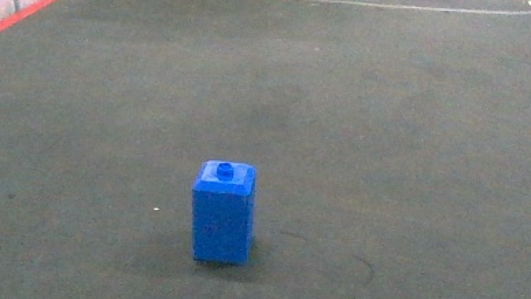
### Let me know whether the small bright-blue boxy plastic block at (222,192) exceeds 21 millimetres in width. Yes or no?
Yes.

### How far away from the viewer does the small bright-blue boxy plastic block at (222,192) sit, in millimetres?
420 millimetres.

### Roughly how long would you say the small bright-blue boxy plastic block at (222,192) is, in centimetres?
8.2 centimetres.

